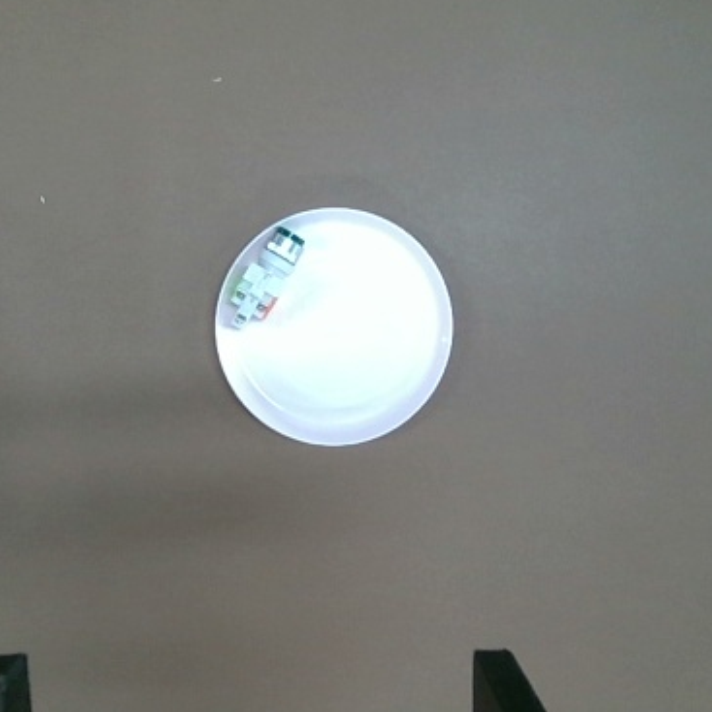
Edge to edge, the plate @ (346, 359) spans eighteen centimetres.
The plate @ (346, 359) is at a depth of sixty centimetres.
